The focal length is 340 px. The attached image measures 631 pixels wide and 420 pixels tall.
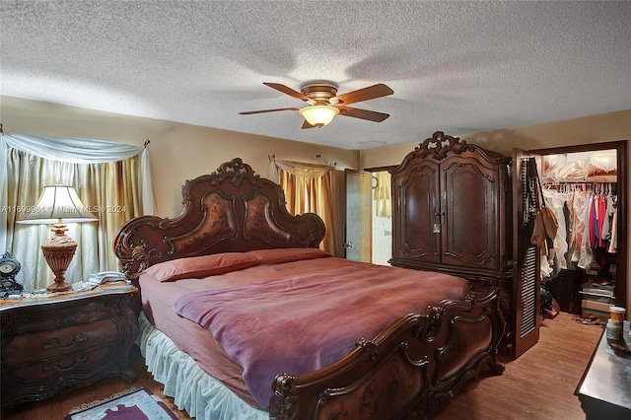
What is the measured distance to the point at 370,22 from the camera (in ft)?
5.49

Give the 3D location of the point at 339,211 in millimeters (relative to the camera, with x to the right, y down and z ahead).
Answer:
(380, 23, 5270)

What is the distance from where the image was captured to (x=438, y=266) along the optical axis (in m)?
3.82

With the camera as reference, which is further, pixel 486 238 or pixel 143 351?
pixel 486 238

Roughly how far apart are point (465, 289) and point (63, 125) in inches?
149

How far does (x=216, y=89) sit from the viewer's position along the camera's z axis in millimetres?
2613

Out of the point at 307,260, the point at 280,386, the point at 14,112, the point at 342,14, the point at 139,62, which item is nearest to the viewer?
the point at 280,386

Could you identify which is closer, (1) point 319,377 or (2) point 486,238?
(1) point 319,377

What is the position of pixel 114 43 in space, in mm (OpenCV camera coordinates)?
(-1131, -937, 1890)

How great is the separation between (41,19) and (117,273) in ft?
6.97

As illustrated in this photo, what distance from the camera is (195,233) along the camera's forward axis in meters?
3.53

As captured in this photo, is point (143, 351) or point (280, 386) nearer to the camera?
point (280, 386)

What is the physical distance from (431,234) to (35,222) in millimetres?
3776

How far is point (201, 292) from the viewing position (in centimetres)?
231

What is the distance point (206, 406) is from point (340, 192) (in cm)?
379

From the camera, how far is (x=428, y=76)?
2.36 m

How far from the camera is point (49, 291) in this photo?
261 cm

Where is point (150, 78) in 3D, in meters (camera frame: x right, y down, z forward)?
(-1.18, -0.94, 2.40)

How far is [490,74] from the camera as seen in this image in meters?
2.33

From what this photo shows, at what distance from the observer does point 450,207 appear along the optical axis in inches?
147

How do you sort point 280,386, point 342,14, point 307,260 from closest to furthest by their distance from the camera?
point 280,386, point 342,14, point 307,260

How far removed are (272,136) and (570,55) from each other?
10.6 ft

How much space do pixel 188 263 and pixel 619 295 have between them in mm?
4120
